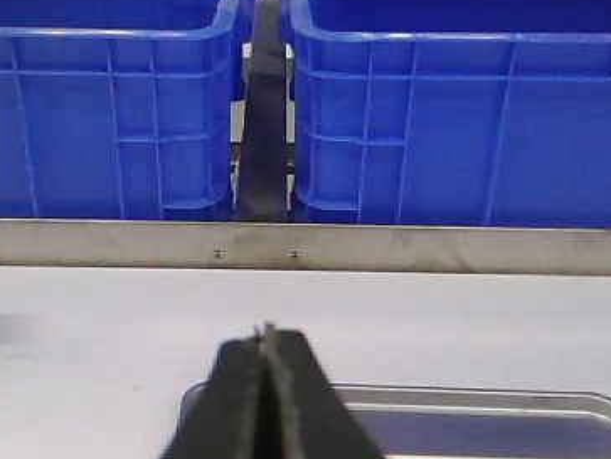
(1) The point at (423, 394) and the point at (510, 155): which is further from the camera?
Solution: The point at (510, 155).
(2) What's the depth of the point at (85, 406) in this frame in centimeters? Roughly is fine.
Solution: Approx. 45cm.
(3) Are the camera and the point at (192, 264) separated by more than 100cm?
Solution: No.
(4) Does the point at (443, 453) sit beyond the 59cm mark from the camera?
Solution: No.
(5) Compare the point at (409, 392) with the point at (522, 69): which one is closer to the camera?
Solution: The point at (409, 392).
(6) What's the spatial distance between the point at (510, 155) and the point at (192, 264) in centimeters? Roughly is fine.
Solution: Approx. 24cm.
